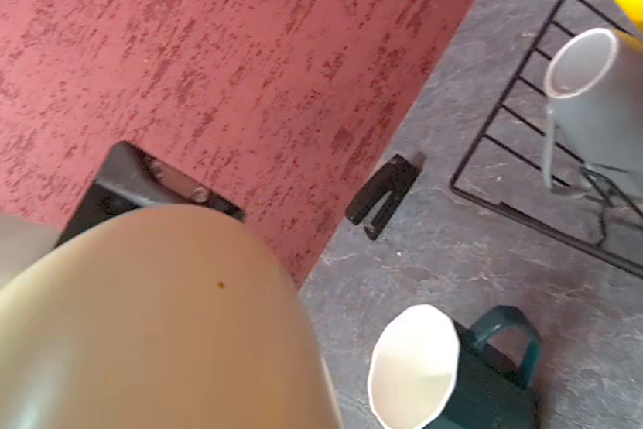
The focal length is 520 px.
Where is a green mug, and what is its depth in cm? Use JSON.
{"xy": [451, 395], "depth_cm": 32.3}
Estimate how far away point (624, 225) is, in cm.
40.9
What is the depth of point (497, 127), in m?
0.583
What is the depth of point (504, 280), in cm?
47.6
